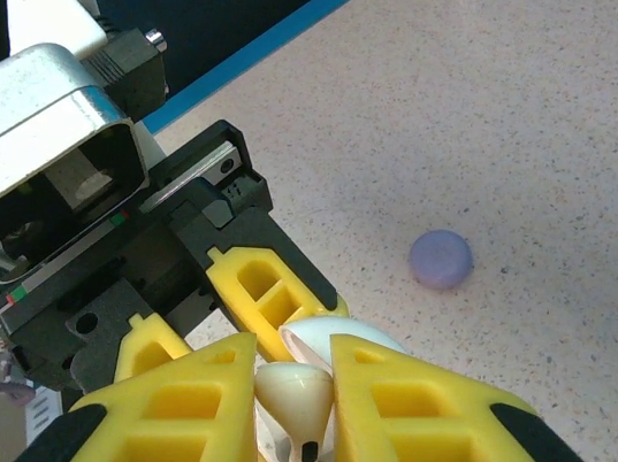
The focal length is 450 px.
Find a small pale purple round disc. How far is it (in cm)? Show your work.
Position in the image: (441, 260)
Endpoints: (410, 259), (472, 259)
Size in the image = 472 − 410 = 62 px
Actual size ≈ 4.8 cm
Distance = focal length × actual size ÷ size in the image = 450 × 4.8 ÷ 62 = 34.8 cm
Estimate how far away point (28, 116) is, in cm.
8.0
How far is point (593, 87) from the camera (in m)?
0.42
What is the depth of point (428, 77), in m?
0.51
